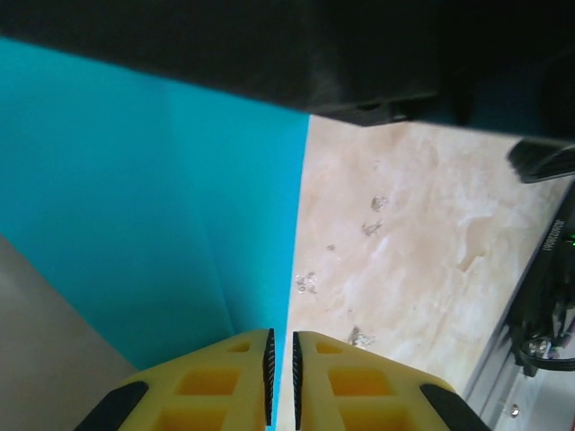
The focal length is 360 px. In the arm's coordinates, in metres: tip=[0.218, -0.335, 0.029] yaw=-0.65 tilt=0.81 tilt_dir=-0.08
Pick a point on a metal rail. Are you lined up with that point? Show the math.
Metal rail: pixel (503, 395)
Spot straight below the gripper: (249, 330)
Offset right in the picture ~ 0.226 m
Offset up in the picture ~ -0.102 m
Picture right, in the arm's axes = (cos(yaw), sin(yaw)) = (cos(-0.65), sin(-0.65)) = (0.796, -0.605)
Picture up, in the arm's axes = (-sin(yaw), cos(yaw)) = (0.605, 0.796)
Move = offset right * picture right + offset up * picture up = 0.226 * (0.796, -0.605) + (-0.102) * (0.605, 0.796) = (0.118, -0.218) m
Goal = tip + move = (0.218, -0.335) + (0.118, -0.218) = (0.336, -0.553) m
Distance to move = sqrt(0.118**2 + (-0.218)**2) = 0.248 m
Lined up (within 0.02 m)? 0.248 >= 0.02, so no
